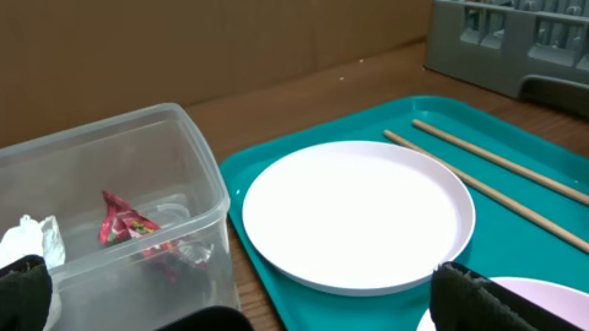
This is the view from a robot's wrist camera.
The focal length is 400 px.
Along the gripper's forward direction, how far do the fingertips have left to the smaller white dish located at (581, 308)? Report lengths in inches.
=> Still 2.8 in.
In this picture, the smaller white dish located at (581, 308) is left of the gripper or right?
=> Looks like right.
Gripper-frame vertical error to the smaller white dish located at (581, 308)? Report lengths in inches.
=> Should be 3.7 in down.
